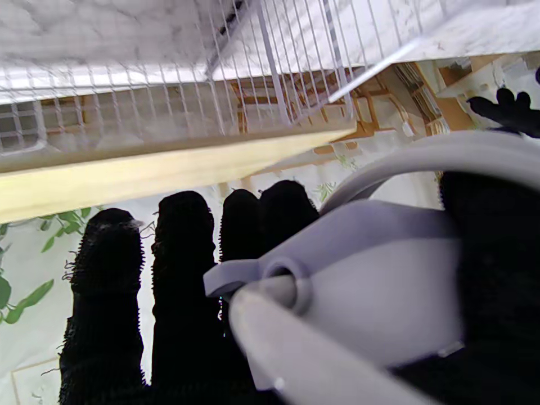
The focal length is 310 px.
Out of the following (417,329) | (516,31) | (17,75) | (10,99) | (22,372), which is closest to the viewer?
(417,329)

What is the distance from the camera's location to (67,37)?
33.0 centimetres

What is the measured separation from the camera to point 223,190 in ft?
2.373

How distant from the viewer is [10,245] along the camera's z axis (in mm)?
574

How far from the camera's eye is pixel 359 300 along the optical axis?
66 millimetres

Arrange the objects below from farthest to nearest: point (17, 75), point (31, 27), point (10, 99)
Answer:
point (10, 99)
point (17, 75)
point (31, 27)

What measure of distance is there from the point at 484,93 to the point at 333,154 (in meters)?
0.798

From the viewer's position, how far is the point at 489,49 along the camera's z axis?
0.697 m

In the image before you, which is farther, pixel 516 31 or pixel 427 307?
pixel 516 31

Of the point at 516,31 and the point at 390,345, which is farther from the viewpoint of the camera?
the point at 516,31

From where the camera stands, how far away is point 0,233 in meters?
0.569

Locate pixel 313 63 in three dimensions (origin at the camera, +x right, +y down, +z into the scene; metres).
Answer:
(0.077, -0.249, 0.558)

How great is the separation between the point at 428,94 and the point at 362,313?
4.005 ft

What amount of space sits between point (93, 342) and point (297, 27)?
44.8cm

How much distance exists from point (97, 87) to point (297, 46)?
0.314 metres

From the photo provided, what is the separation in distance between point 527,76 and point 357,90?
0.738 metres

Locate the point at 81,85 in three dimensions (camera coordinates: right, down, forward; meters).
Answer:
(-0.277, -0.173, 0.441)

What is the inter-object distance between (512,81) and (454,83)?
232mm

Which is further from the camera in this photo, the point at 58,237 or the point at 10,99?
the point at 58,237

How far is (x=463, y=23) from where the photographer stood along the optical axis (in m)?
0.536

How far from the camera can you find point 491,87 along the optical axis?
3.973 feet

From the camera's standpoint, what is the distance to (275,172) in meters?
0.779

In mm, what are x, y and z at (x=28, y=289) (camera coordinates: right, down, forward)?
(-470, 171, 574)
